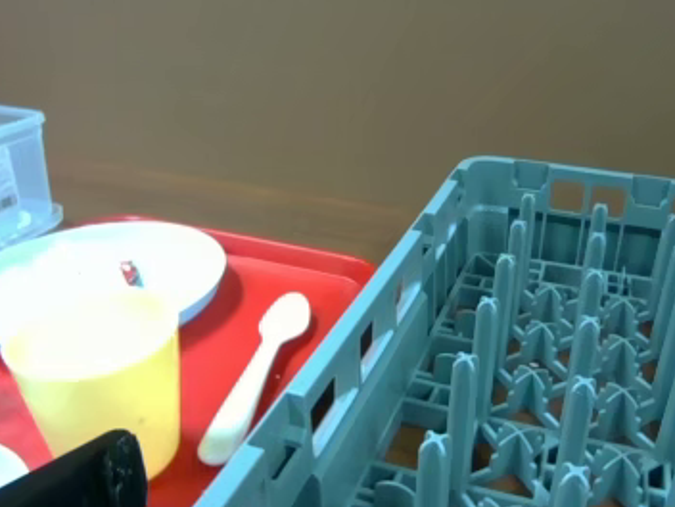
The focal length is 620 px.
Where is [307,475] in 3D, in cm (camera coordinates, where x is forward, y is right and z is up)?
(26.1, -1.1, -9.0)

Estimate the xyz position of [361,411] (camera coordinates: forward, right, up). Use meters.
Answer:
(0.307, 0.013, -0.077)

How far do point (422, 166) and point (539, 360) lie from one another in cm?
29.2

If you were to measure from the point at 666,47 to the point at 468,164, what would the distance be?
209 mm

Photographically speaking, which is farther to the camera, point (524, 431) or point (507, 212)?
point (507, 212)

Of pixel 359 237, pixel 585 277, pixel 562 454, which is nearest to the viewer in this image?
pixel 562 454

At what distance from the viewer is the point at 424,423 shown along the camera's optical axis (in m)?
0.364

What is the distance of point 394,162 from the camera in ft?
2.129

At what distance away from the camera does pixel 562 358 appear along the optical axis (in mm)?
410

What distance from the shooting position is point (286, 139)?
69.1 centimetres

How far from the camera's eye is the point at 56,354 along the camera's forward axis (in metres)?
0.326

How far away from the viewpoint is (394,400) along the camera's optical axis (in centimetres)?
35.7

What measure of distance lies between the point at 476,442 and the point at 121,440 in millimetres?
275

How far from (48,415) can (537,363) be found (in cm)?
27.6

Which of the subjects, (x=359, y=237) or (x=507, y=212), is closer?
(x=507, y=212)

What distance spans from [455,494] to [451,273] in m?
0.192

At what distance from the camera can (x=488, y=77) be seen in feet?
1.875

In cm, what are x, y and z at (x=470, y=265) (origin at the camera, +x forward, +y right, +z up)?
(50.8, 11.2, -1.0)

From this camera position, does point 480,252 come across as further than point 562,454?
Yes

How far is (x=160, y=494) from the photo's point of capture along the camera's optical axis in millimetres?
334

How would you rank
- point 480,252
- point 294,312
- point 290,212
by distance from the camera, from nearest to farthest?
point 294,312 < point 480,252 < point 290,212

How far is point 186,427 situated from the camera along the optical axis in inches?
14.82

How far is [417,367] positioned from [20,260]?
33.6 cm
